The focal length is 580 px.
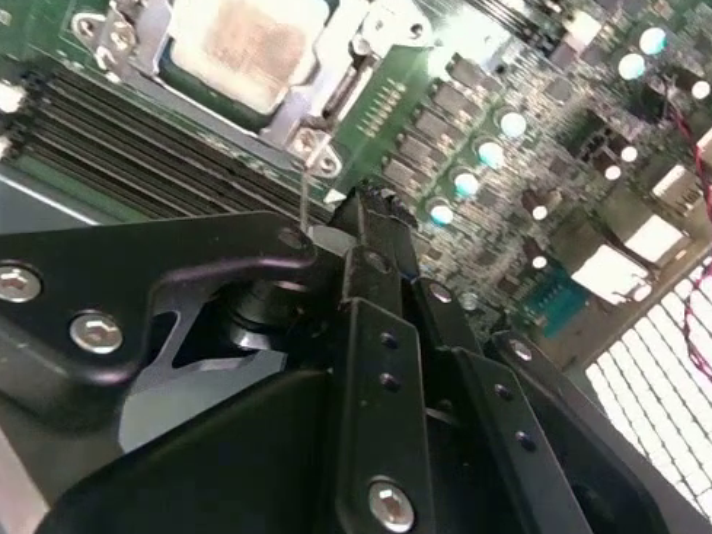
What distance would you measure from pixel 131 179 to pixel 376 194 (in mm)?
107

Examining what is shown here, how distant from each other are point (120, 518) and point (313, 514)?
21mm

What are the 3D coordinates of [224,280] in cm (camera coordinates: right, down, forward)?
(-2.2, 0.2, 9.6)

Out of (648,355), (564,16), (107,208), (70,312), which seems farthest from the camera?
(107,208)

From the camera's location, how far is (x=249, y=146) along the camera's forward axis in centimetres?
20.7

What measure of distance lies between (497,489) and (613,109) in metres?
0.169

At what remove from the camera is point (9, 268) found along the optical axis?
7.0cm

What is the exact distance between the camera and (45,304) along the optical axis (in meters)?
0.068

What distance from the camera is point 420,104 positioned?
0.202m

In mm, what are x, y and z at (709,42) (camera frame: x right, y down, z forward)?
(117, -74, 193)

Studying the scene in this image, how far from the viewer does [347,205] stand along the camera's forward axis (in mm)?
154

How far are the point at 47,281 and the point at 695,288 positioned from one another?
0.636 ft

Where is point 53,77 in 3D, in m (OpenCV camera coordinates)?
(-0.103, -0.064, 0.189)

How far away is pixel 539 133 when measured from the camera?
0.208 meters

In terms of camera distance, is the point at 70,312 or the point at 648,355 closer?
the point at 70,312

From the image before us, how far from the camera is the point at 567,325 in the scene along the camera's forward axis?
9.29 inches

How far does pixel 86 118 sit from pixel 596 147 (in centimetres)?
17.9

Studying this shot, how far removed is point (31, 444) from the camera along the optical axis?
2.47 inches

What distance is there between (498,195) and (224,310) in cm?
14.2

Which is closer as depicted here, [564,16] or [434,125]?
[564,16]

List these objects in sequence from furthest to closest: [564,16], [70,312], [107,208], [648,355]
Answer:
[107,208]
[648,355]
[564,16]
[70,312]

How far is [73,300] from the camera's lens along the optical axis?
71 mm

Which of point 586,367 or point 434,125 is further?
point 586,367
